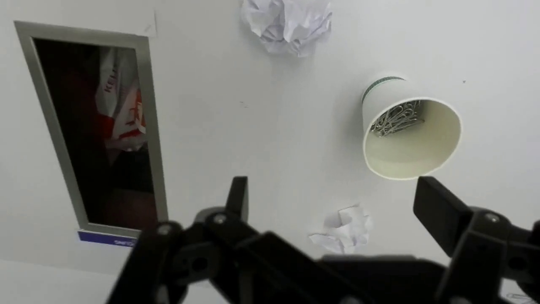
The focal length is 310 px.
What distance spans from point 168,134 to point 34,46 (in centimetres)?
18.8

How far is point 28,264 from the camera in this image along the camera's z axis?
0.626m

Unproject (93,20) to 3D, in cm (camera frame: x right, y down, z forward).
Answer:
(-20.8, -15.4, 35.9)

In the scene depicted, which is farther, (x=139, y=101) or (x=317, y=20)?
(x=139, y=101)

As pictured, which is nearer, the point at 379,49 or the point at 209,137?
the point at 379,49

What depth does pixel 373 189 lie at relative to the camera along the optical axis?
44.9 cm

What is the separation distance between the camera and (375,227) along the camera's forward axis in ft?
1.599

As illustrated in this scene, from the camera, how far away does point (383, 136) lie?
0.385 m

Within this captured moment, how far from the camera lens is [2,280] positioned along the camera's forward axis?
597 millimetres

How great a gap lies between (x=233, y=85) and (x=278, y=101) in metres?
0.059

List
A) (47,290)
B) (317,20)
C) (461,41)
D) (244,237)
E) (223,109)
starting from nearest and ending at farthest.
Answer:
(244,237) → (317,20) → (461,41) → (223,109) → (47,290)

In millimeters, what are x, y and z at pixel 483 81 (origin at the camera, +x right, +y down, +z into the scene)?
(240, -82, 354)

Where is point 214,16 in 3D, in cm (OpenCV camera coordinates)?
(-6.4, -15.2, 34.4)

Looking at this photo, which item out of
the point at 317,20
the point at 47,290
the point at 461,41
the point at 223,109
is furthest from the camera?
the point at 47,290

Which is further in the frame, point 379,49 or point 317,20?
point 379,49

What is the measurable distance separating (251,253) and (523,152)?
448 millimetres

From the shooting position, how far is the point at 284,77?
37.4cm

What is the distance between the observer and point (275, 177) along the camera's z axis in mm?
456

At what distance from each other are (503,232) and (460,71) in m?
0.303

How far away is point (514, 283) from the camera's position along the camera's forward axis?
0.535 metres

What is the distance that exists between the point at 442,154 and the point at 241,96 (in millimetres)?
237

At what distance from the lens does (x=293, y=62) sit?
363 millimetres

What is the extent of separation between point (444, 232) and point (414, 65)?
0.270 m
